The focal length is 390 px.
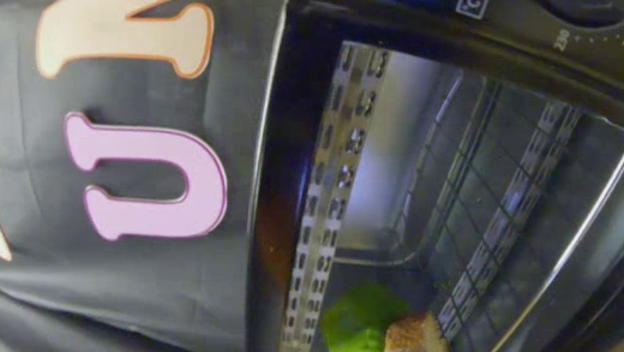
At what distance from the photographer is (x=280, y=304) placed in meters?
0.132

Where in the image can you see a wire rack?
(507,216)

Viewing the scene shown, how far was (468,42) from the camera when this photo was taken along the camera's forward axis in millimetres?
75

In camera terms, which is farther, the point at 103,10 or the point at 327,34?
the point at 103,10

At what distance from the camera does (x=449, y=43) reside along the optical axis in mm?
76

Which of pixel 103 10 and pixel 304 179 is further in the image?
pixel 103 10

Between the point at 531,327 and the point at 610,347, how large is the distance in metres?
0.057

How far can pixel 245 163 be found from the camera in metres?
0.668

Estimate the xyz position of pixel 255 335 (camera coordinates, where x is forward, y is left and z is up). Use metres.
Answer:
(0.146, 0.026, -0.072)

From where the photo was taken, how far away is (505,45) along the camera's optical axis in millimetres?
73

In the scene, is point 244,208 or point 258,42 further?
point 244,208

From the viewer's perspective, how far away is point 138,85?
1.890 feet

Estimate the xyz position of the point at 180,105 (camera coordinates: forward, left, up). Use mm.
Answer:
(601, 214, 132)

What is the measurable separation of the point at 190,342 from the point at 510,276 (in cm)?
87.2

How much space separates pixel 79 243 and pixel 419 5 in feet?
2.956

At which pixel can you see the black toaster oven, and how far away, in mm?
(507, 72), 79 mm

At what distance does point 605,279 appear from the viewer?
15.1 centimetres

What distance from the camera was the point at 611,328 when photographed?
145mm

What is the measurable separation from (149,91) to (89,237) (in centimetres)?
40.4
